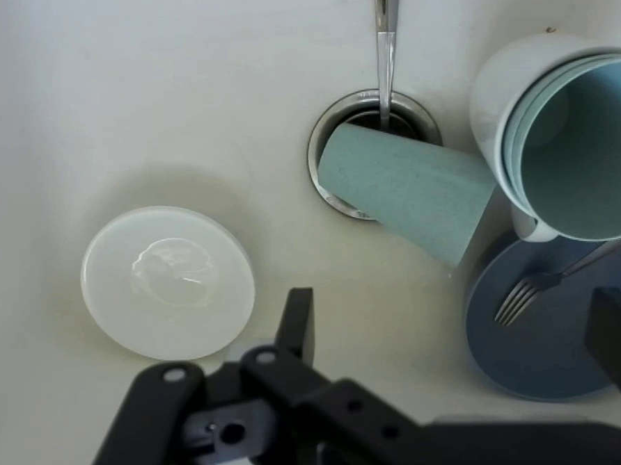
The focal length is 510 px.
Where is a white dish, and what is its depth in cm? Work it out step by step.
Location: (166, 268)
Edge pixels: (81, 283), (253, 283)
Size in pixels = 253 - 81 = 172 px
Physical size ≈ 13.7 cm
Distance = focal length * physical size / size in pixels = 510 * 13.7 / 172 = 40.6 cm
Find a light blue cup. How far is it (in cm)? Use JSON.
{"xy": [605, 131], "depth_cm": 31.4}
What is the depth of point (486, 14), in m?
0.377
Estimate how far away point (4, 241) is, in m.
0.384
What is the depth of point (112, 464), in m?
0.083
